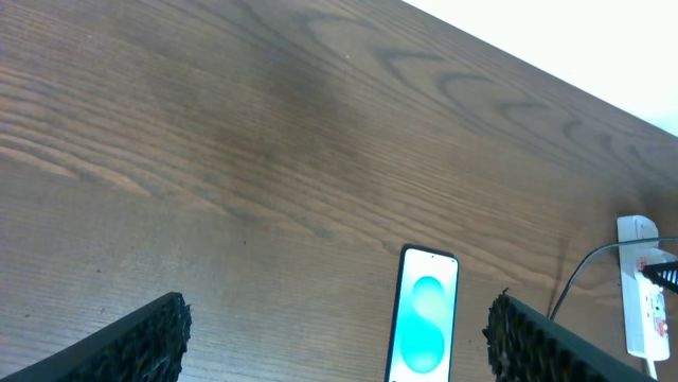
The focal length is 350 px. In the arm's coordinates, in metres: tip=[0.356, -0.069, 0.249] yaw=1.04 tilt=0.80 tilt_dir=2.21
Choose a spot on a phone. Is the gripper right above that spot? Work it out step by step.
Phone: pixel (425, 307)
Spot straight below the gripper: (237, 291)
Gap right in the picture ≈ 0.204 m
Gap up in the picture ≈ -0.015 m
Picture right, in the arm's axes = (cos(yaw), sin(yaw)) = (cos(1.04), sin(1.04)) = (0.506, 0.862)
Picture up, in the arm's axes = (-sin(yaw), cos(yaw)) = (-0.862, 0.506)
Move = gap right × picture right + gap up × picture up = 0.204 × (0.506, 0.862) + (-0.015) × (-0.862, 0.506) = (0.116, 0.168) m
New position = tip + move = (0.356, -0.069) + (0.116, 0.168) = (0.472, 0.099) m
Distance to move = √(0.116² + 0.168²) = 0.204 m
Lined up (within 0.02 m)? 0.204 ≥ 0.02, so no
